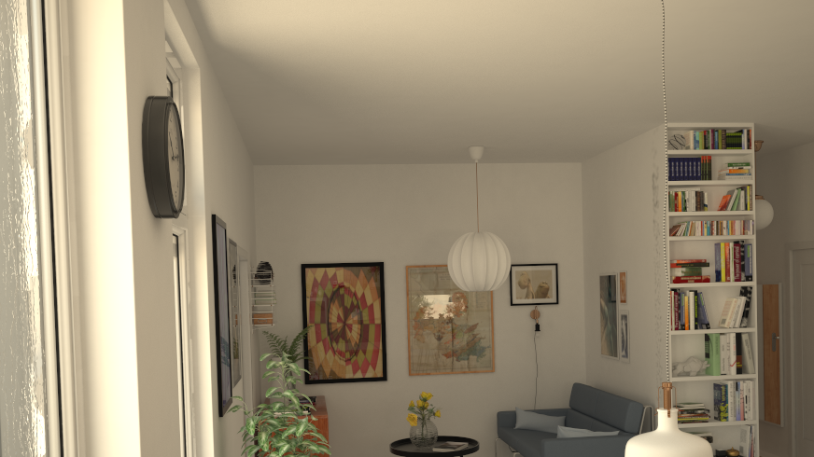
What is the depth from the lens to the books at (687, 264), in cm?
639.6
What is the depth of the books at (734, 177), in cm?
641.7
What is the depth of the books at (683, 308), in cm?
637.8
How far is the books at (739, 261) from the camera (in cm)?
643.4
